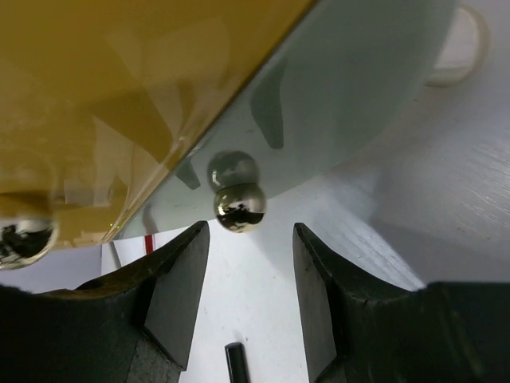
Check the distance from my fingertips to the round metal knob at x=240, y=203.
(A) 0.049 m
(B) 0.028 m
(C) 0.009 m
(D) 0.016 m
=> B
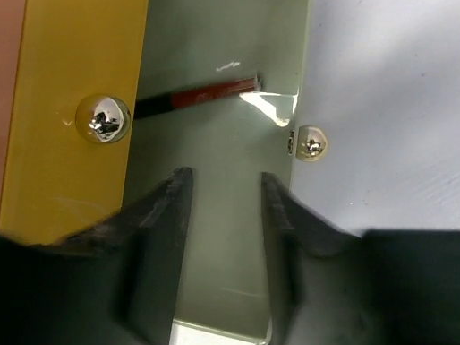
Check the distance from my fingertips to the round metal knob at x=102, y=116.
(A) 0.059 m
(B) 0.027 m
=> A
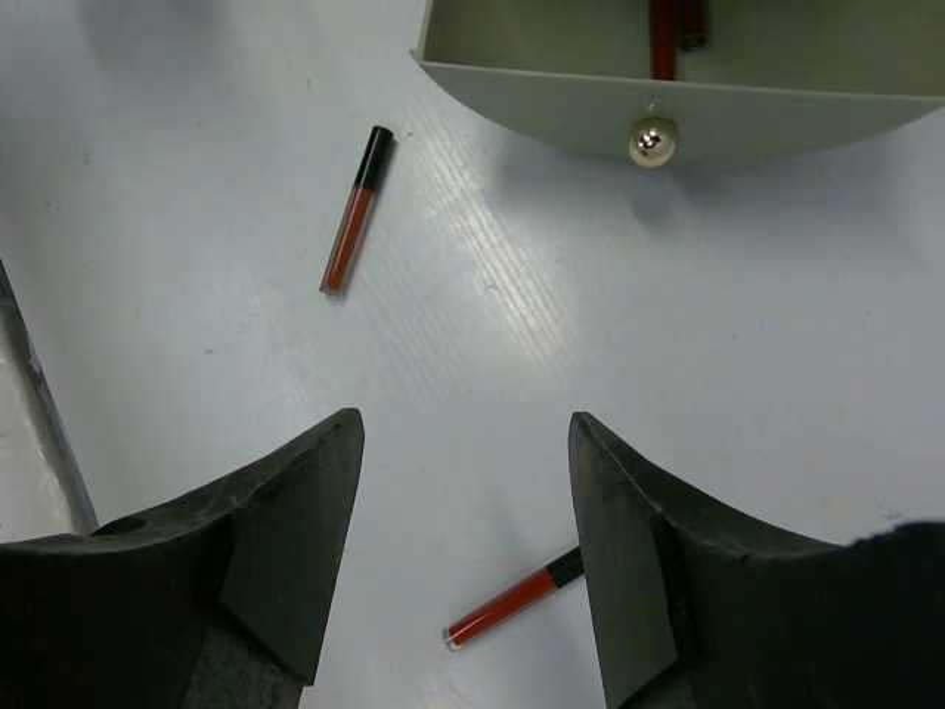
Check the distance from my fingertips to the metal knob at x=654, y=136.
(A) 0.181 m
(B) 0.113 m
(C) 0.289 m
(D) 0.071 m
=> A
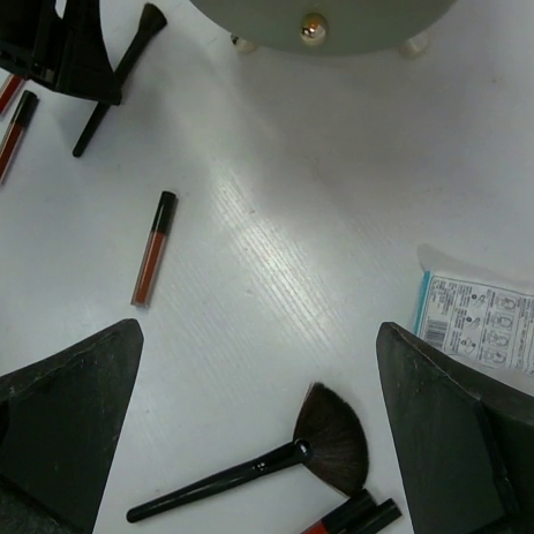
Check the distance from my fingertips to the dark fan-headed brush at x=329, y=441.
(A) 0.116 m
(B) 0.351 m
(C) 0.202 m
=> C
